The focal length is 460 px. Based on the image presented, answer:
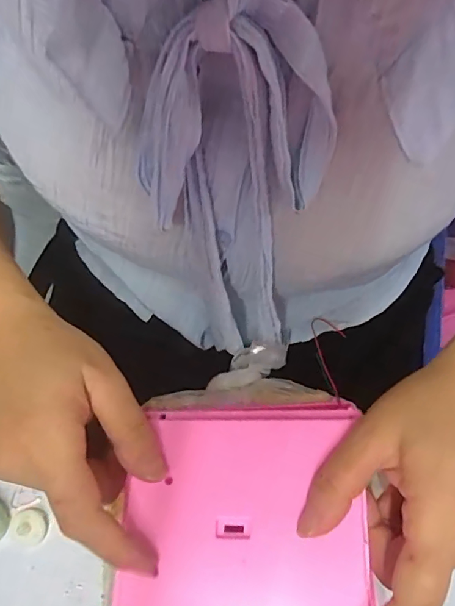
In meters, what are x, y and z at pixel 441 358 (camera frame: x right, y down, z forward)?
(0.110, 0.029, 0.228)

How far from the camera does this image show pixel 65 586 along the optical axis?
265 millimetres

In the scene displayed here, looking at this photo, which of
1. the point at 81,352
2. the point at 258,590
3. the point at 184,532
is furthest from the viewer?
the point at 81,352

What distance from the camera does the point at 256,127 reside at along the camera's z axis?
20.6cm

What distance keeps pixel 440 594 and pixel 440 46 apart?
21.7 cm

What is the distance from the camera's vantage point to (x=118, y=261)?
34.9 centimetres

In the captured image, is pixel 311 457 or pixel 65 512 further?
pixel 311 457

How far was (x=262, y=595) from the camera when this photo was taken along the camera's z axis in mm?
193

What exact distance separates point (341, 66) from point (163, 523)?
22.1cm

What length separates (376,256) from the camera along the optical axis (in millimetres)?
271

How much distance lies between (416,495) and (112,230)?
21.1cm

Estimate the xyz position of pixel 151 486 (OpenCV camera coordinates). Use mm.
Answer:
(-40, 96, 228)

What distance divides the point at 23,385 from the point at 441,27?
22.8 centimetres

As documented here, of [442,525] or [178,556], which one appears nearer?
[442,525]

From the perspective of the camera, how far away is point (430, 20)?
18.6 centimetres

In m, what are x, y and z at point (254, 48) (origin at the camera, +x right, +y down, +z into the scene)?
(0.011, -0.091, 0.188)

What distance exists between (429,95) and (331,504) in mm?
180

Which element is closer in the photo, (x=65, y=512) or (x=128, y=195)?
(x=65, y=512)

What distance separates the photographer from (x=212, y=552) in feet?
0.681

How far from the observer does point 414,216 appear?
252 millimetres

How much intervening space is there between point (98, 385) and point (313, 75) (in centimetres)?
16.5

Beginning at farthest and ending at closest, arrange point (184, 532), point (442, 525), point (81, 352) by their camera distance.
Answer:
point (81, 352), point (184, 532), point (442, 525)

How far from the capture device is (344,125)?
0.713 feet
